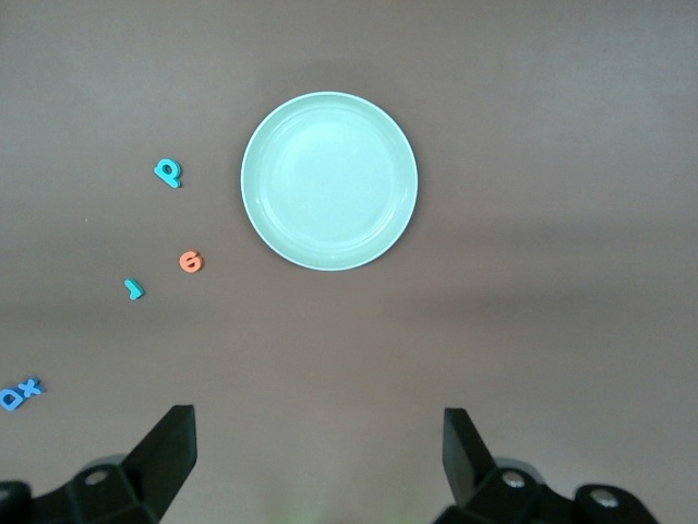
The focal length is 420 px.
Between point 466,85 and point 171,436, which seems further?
point 466,85

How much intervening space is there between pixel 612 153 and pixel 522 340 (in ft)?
0.81

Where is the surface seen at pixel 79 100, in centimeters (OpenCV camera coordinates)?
(-31.0, -18.5, 47.5)

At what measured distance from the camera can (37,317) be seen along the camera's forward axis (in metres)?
0.55

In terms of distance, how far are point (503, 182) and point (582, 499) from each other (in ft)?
1.45

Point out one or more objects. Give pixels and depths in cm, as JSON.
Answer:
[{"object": "green plate", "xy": [329, 180], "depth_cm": 49.2}]

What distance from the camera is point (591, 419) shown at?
57.7 centimetres

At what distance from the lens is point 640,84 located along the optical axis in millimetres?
462

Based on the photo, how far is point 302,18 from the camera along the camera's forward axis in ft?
1.47

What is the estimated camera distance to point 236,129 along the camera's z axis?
481 mm

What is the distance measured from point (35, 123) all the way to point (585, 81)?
0.62m

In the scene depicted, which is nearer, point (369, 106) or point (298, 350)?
point (369, 106)

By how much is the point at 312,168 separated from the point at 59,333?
0.40 m

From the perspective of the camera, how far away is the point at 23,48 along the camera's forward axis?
461 millimetres

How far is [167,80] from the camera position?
18.40 inches

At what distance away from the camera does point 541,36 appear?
17.72 inches

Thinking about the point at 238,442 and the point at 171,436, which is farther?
the point at 238,442

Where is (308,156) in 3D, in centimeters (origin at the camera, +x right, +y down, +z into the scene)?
(-5.0, -12.3, 48.5)
